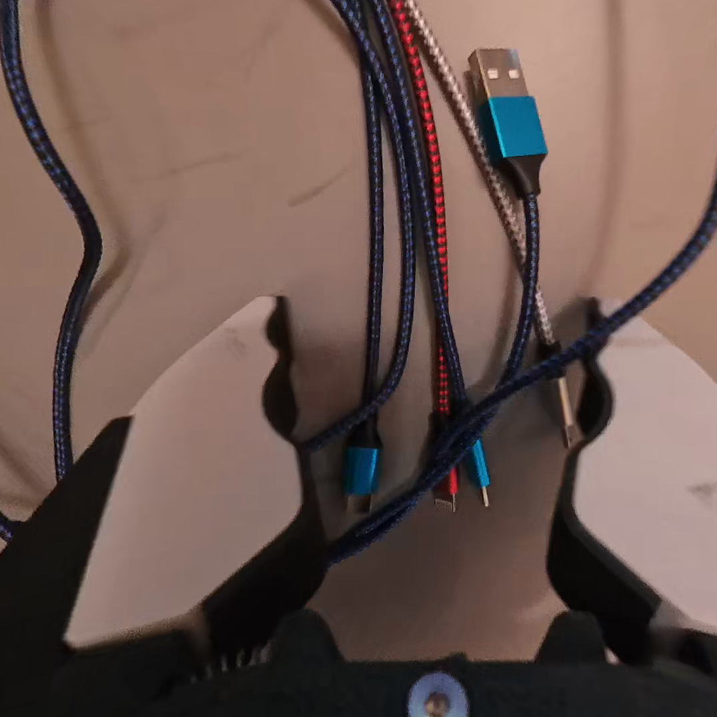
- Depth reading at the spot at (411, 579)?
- approx. 6.5 in
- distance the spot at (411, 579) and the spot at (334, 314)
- approx. 3.3 in
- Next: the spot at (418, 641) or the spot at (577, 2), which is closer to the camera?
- the spot at (577, 2)
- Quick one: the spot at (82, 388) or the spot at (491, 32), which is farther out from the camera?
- the spot at (82, 388)
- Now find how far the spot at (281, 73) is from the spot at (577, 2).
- approx. 2.9 in
